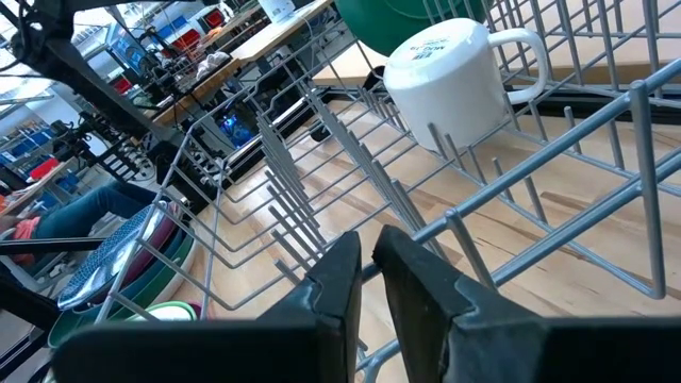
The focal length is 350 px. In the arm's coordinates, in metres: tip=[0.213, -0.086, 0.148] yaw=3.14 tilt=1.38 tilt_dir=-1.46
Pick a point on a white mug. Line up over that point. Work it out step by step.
White mug: at (441, 76)
Going straight down, the gripper lands: below the image
Error right in the image ≈ 0.062 m
Error up in the image ≈ 0.213 m
Image right, in the arm's axes = (cos(yaw), sin(yaw)) = (cos(3.14), sin(3.14)) = (-1.000, 0.002)
Image up, in the arm's axes = (-sin(yaw), cos(yaw)) = (-0.002, -1.000)
Move = error right × image right + error up × image up = 0.062 × (-1.000, 0.002) + 0.213 × (-0.002, -1.000) = (-0.062, -0.213) m
Goal = tip + move = (0.213, -0.086) + (-0.062, -0.213) = (0.151, -0.299) m
Length of the move = √((-0.062)² + (-0.213)²) = 0.222 m
Lined up already (within 0.02 m)? 0.222 ≥ 0.02, so no
